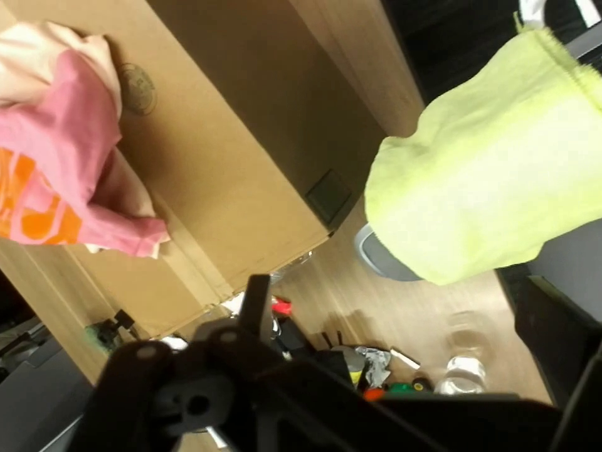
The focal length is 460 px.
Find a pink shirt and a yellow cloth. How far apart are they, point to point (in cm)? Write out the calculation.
Pink shirt: pixel (63, 125), depth ≈ 39.7 cm
Yellow cloth: pixel (508, 176), depth ≈ 26.4 cm
Difference in the image plane ≈ 33.2 cm
Depth difference = 39.7 - 26.4 = 13.3 cm
Straight-line distance = √(difference in the image plane² + depth difference²) = √(33.2² + 13.3²) = 35.8 cm
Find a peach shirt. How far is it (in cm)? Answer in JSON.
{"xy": [25, 57], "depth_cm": 44.8}
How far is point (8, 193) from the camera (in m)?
0.47
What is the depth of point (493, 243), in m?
0.29
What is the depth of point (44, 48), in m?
0.44
